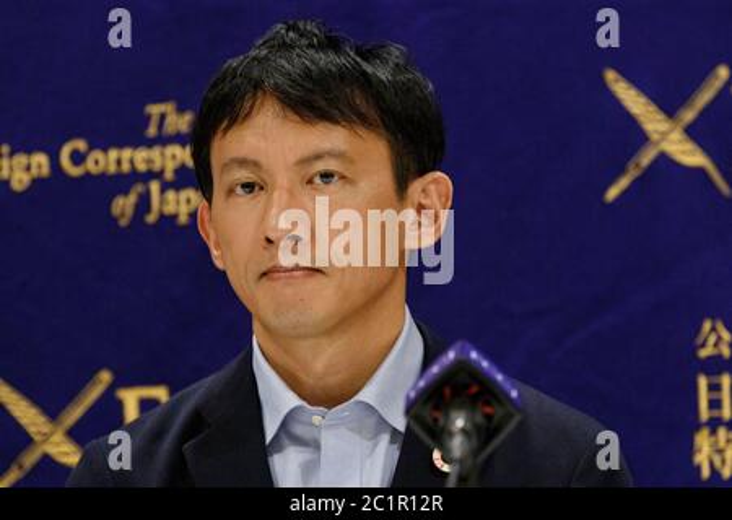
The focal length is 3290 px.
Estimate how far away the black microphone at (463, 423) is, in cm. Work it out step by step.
Edge pixels: (462, 340), (448, 486)
True span across the view ≈ 9.4 cm
Apparent span = √((462 − 448)² + (486 − 340)²) = 147 px
Distance = focal length × true span ÷ apparent span = 3290 × 9.4 ÷ 147 = 210.4 cm
